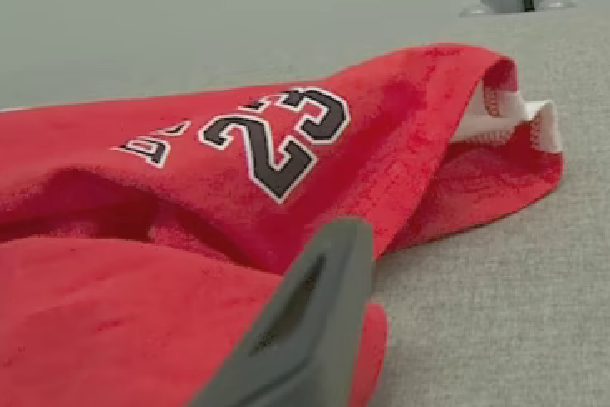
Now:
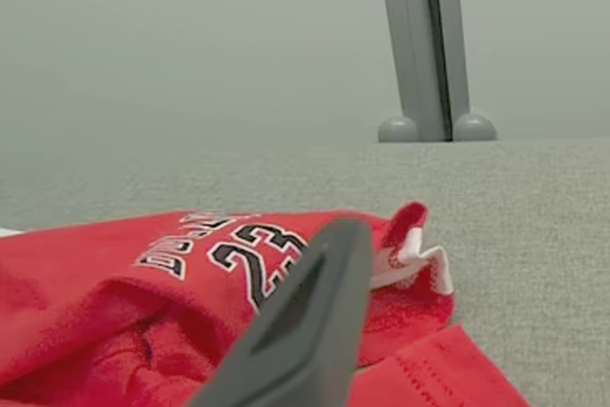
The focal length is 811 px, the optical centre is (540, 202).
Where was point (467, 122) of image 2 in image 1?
[550, 3]
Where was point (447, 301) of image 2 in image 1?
[556, 159]
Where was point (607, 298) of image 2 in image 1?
out of view
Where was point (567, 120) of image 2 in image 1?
out of view
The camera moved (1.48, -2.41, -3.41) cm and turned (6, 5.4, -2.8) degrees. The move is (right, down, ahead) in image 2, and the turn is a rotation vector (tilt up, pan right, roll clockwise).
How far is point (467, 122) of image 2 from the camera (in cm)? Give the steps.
Match in image 1: (550, 3)
Lens distortion: small
Without the rotation = (550, 3) rotated by (-6, -5.4, 2.8) degrees = (481, 90)
Parallax in y = 90 - 122 = -32 px
Pixels from centre = 90 - 202 = -112 px
Depth = (focal length · move down - pixels from centre · move ahead) / parallax = (811 · (-2.41) - (-112) · (-3.41)) / (-32) = (-1954.51 - 381.92) / (-32) = -2336.43 / (-32) = 73.0 cm
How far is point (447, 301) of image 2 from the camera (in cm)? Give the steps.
Match in image 1: (556, 159)
Lens distortion: small
Without the rotation = (556, 159) rotated by (-6, -5.4, 2.8) degrees = (479, 243)
Parallax in y = 243 - 301 = -58 px
Pixels from centre = 243 - 202 = 41 px
Depth = (focal length · move down - pixels from centre · move ahead) / parallax = (811 · (-2.41) - 41 · (-3.41)) / (-58) = (-1954.51 - (-139.81)) / (-58) = -1814.7 / (-58) = 31.3 cm
